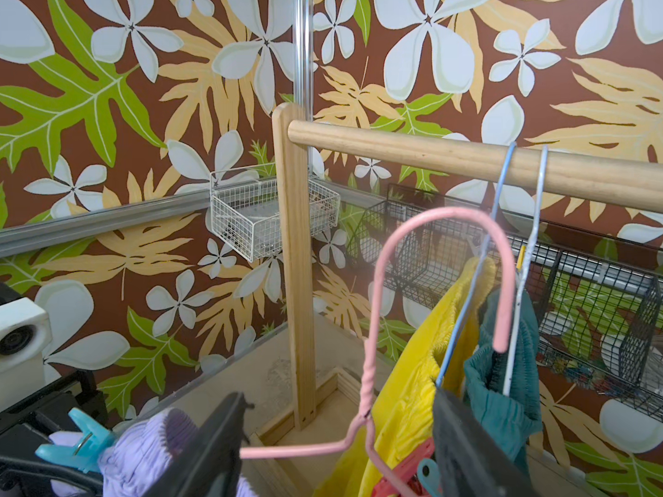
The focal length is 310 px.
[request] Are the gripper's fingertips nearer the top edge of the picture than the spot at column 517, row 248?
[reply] no
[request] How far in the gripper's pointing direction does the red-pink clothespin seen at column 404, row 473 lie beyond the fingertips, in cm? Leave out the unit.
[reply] 4.5
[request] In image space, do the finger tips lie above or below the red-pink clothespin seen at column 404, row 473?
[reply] above
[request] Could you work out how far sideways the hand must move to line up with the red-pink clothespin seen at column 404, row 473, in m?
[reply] 0.040 to the right
